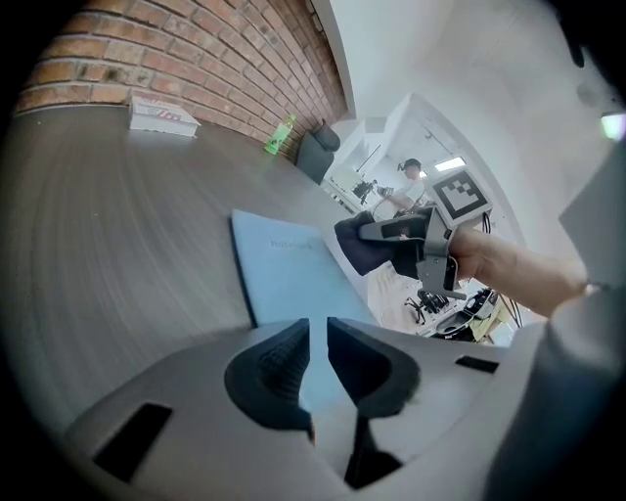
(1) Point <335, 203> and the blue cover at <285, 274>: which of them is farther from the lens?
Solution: point <335, 203>
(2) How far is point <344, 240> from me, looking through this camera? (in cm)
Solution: around 24.9 cm
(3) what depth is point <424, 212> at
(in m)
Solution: around 0.161 m
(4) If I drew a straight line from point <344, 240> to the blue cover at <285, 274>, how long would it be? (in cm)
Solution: around 13.3 cm
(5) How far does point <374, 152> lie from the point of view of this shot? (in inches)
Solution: around 83.1 in
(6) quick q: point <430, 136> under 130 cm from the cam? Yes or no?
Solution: no
